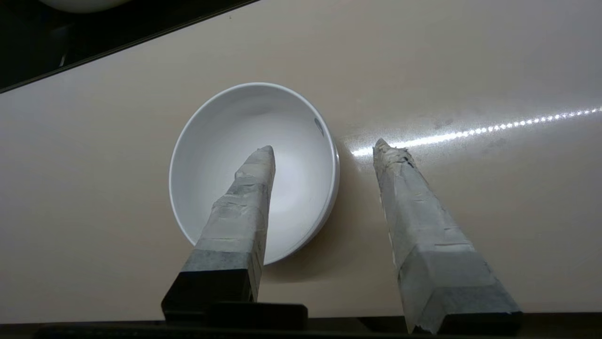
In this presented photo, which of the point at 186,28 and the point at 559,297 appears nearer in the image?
the point at 559,297

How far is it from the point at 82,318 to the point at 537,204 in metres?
0.400

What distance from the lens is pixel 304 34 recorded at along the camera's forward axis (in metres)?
0.264

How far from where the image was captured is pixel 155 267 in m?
0.276

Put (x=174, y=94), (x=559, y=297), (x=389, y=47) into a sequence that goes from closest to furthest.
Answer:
(x=559, y=297) < (x=389, y=47) < (x=174, y=94)

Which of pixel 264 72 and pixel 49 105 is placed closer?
pixel 264 72

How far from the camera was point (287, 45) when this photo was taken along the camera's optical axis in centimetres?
26.8

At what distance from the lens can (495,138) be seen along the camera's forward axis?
20.4 cm

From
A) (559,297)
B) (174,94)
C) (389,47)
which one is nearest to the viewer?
(559,297)

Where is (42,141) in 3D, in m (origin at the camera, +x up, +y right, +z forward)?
(0.032, -0.306, 0.351)

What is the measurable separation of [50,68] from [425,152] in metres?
0.435

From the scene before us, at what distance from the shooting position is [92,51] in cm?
34.2

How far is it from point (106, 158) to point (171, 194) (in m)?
0.164

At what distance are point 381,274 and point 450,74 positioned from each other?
0.154 m

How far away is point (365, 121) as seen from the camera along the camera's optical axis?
235mm

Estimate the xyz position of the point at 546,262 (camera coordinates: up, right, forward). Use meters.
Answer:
(-0.058, 0.151, 0.184)

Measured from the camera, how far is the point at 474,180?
20.4cm

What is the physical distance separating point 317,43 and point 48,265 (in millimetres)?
357

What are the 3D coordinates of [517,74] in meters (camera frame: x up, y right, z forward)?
(0.065, 0.148, 0.206)

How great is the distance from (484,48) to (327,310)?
22.2 cm

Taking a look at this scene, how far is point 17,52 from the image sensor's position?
15.19 inches

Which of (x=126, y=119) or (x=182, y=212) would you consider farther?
(x=126, y=119)

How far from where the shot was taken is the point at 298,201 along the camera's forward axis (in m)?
0.225
